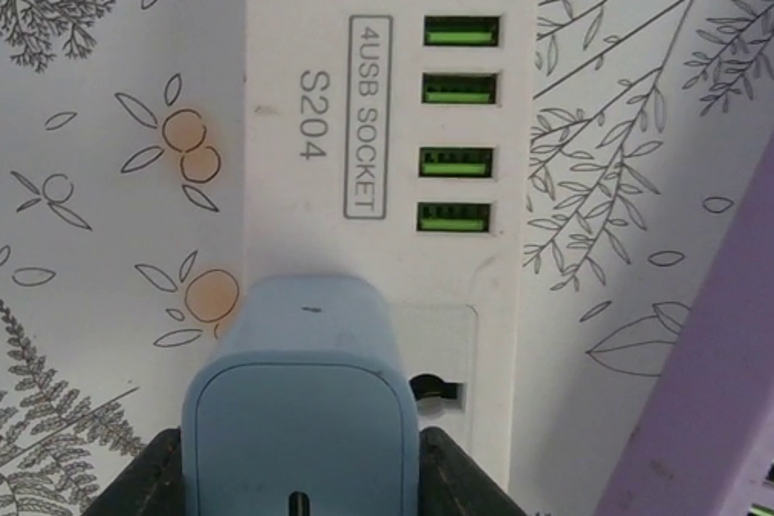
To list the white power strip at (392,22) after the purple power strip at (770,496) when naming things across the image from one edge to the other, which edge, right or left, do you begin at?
right
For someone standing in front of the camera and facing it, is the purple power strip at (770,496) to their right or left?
left
